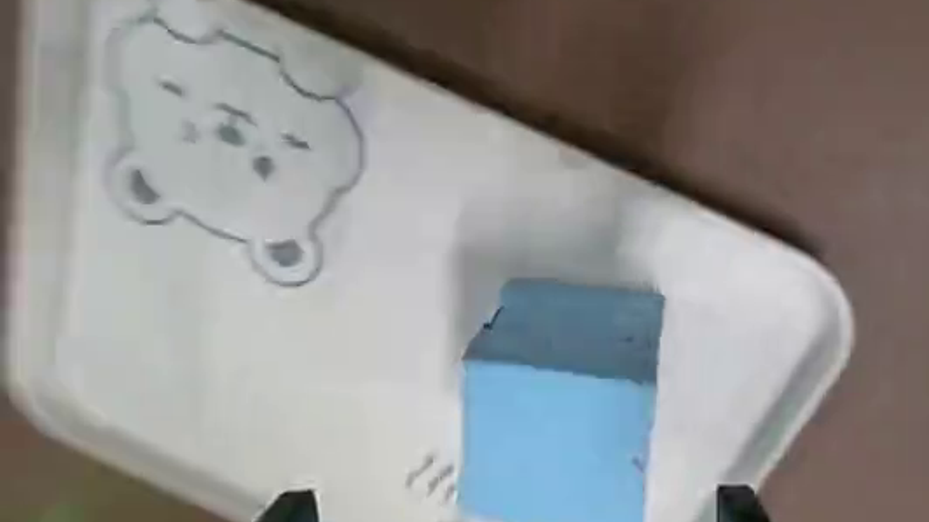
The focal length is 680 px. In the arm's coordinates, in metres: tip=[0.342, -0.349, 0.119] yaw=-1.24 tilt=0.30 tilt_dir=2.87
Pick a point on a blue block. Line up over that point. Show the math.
Blue block: pixel (554, 440)
Going straight down, the gripper lands at: (564, 371)
Error right in the picture ≈ -0.002 m
Error up in the picture ≈ -0.022 m
Picture right, in the arm's axes = (cos(yaw), sin(yaw)) = (cos(-1.24), sin(-1.24)) = (0.325, -0.946)
Picture up, in the arm's axes = (-sin(yaw), cos(yaw)) = (0.946, 0.325)
Move = error right * picture right + error up * picture up = -0.002 * (0.325, -0.946) + (-0.022) * (0.946, 0.325) = (-0.021, -0.005) m
Target = tip + move = (0.342, -0.349) + (-0.021, -0.005) = (0.321, -0.354) m
Length of the move = sqrt((-0.021)^2 + (-0.005)^2) = 0.022 m
Lined up before moving (within 0.02 m)? 0.022 >= 0.02, so no
